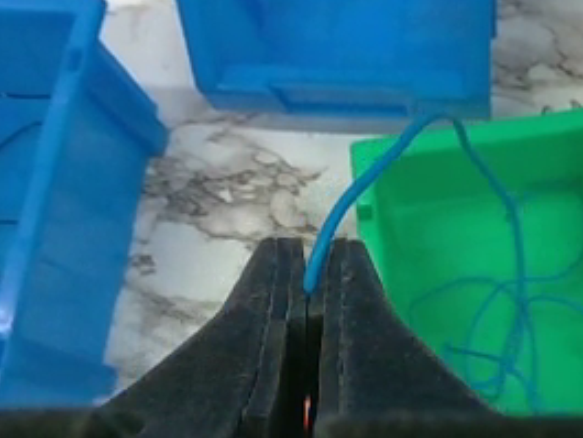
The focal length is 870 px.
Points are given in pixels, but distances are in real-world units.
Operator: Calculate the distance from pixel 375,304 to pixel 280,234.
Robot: 36.6 cm
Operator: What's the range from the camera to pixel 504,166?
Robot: 40.9 cm
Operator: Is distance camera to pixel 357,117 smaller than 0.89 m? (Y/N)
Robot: Y
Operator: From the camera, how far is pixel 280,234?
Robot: 47.4 cm
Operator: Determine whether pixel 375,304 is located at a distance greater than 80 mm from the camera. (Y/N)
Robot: Y
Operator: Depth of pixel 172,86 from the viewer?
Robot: 51.7 cm
